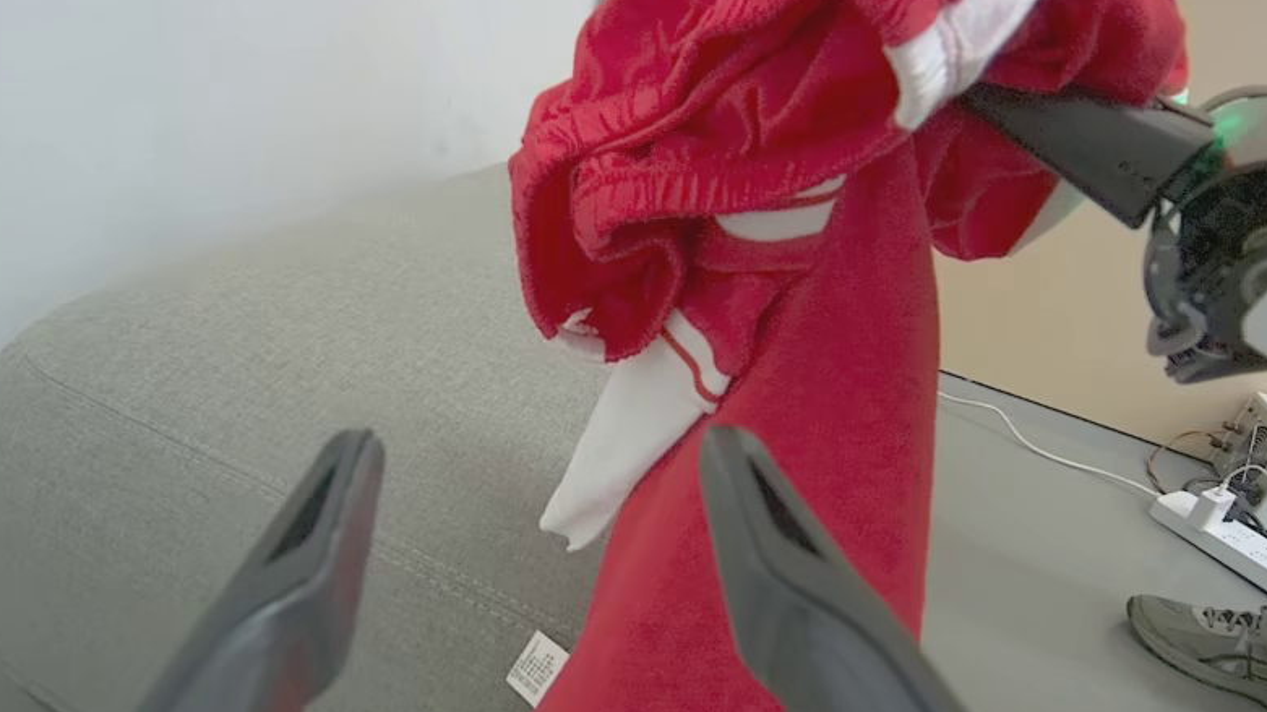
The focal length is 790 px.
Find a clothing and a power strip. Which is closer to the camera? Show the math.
Clothing: pixel (779, 96), depth ≈ 19.9 cm
Power strip: pixel (1227, 534), depth ≈ 121.2 cm
Comparison: 19.9 < 121.2
Closer to the camera: clothing
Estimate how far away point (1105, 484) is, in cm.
132.8
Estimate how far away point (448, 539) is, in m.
0.377
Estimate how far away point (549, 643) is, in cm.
35.2
